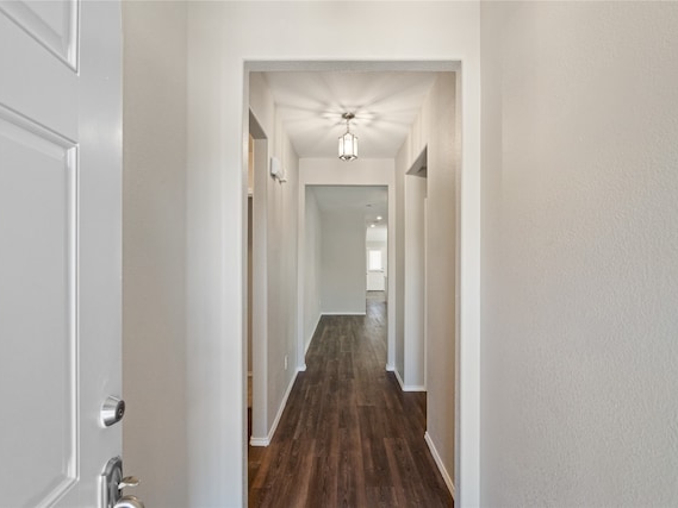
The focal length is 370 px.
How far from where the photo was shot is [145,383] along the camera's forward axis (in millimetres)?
1252

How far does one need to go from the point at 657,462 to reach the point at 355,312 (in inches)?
345

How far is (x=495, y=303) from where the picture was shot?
147cm

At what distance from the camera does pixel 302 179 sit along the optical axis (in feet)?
15.2

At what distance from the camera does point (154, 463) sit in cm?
130

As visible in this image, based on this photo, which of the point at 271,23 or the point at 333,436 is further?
the point at 333,436

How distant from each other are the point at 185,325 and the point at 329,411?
2.20 metres

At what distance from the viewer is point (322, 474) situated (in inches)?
93.4

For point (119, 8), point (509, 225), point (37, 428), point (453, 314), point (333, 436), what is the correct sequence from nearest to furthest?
point (37, 428)
point (119, 8)
point (509, 225)
point (453, 314)
point (333, 436)

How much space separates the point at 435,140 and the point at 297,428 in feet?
8.11

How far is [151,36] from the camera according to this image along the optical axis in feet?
4.30

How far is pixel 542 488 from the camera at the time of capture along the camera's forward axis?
3.57 ft

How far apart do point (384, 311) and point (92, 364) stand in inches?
382

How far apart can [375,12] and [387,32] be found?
103mm

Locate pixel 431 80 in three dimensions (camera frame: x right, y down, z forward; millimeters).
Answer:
(648, -1211, 2588)

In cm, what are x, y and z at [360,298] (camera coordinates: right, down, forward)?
(54, 110, 938)

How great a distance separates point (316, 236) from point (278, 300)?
14.7ft

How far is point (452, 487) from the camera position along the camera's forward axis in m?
2.18

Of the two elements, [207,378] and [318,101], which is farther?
[318,101]

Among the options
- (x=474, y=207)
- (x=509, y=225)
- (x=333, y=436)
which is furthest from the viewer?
(x=333, y=436)

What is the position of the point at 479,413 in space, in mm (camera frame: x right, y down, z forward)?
(617, 699, 1626)

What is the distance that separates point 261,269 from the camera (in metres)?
2.78

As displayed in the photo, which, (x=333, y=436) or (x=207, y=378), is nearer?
(x=207, y=378)
